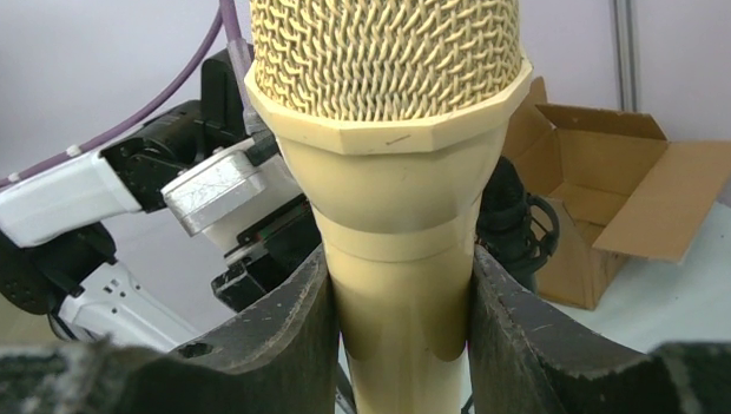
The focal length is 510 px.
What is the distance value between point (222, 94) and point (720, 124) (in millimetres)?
769

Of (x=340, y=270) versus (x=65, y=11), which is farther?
(x=65, y=11)

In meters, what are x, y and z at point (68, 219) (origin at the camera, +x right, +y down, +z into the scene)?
(-0.249, 0.011, 0.447)

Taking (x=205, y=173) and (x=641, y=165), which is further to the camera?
(x=641, y=165)

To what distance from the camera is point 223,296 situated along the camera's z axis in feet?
0.901

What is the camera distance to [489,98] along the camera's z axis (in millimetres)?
77

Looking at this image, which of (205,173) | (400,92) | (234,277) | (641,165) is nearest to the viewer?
(400,92)

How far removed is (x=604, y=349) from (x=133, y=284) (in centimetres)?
55.6

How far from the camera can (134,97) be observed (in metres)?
0.711

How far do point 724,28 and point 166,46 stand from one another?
77.5 cm

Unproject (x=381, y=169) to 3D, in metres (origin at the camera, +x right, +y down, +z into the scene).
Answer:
(0.003, -0.006, 0.080)

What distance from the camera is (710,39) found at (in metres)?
0.699

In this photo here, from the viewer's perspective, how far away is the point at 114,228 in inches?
30.80

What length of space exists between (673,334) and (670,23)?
1.598 ft

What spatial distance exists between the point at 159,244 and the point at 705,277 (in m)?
0.800

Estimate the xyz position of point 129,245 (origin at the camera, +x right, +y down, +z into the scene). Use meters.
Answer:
(-0.357, 0.059, 0.800)

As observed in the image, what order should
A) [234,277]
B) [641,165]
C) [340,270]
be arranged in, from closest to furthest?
[340,270] < [234,277] < [641,165]

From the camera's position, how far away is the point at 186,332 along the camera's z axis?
561mm

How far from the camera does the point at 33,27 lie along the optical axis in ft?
2.125

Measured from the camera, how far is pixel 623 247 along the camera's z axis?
581mm

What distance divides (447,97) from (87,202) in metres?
0.420

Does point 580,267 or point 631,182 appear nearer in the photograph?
point 580,267

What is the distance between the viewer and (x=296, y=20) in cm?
7.2
